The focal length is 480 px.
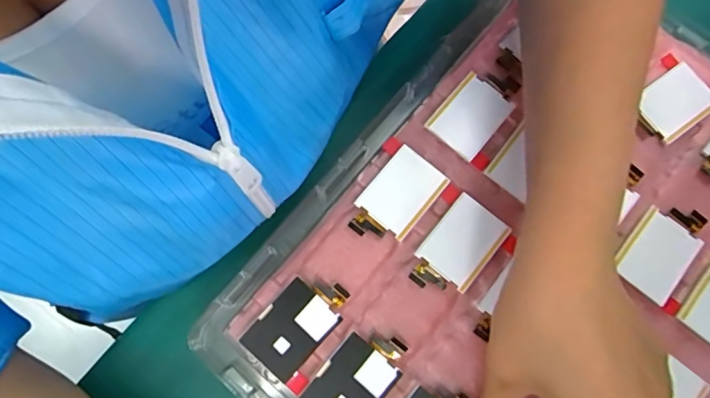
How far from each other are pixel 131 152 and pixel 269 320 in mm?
125

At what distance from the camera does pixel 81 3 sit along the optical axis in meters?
0.17

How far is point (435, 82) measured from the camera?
0.30 m

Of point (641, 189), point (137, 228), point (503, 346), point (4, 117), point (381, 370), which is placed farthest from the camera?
point (641, 189)

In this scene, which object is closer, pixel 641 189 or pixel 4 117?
pixel 4 117

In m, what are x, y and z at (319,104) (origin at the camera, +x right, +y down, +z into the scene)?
(-0.018, -0.048, 0.242)

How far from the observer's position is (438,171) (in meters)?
0.28

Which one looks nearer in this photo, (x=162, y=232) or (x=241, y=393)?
(x=162, y=232)

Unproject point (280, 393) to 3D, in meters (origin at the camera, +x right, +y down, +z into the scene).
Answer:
(-0.042, 0.108, 0.265)

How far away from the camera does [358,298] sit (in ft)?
0.88

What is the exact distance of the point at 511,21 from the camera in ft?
0.98

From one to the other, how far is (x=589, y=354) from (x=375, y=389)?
0.362ft

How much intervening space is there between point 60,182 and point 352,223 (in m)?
0.15

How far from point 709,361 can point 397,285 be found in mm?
168

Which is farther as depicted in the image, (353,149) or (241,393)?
(353,149)

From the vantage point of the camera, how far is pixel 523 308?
21.0 cm

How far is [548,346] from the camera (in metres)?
0.20

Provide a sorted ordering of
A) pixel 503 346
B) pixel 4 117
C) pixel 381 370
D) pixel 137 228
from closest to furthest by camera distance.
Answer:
pixel 4 117, pixel 137 228, pixel 503 346, pixel 381 370

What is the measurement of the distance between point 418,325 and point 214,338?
11.5 centimetres

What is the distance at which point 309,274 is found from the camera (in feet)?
0.88

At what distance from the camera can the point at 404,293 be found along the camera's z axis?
26.7 cm

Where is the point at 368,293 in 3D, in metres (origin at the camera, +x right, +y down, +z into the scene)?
(0.007, 0.053, 0.268)

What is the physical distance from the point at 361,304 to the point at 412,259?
1.52 inches
